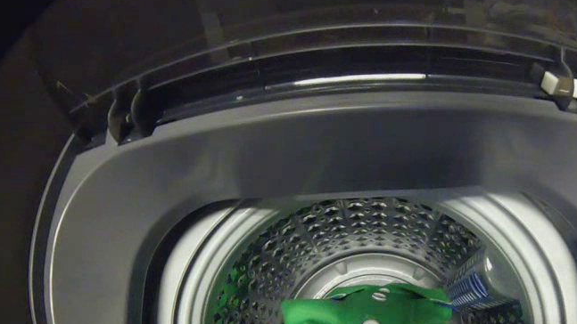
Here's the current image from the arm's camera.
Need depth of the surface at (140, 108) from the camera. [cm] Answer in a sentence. Measured from the camera, the surface at (140, 108) is 15.2 cm away.
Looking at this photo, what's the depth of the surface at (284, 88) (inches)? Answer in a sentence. The surface at (284, 88) appears at a camera distance of 5.8 in.
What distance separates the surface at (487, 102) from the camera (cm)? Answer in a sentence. From where the picture was taken, the surface at (487, 102) is about 10.1 cm away.
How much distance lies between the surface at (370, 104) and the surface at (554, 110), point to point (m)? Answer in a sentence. The real-world distance between the surface at (370, 104) and the surface at (554, 110) is approximately 0.086 m.
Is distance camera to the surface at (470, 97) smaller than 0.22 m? yes
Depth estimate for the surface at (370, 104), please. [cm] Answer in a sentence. From the lens, the surface at (370, 104) is about 11.4 cm away.
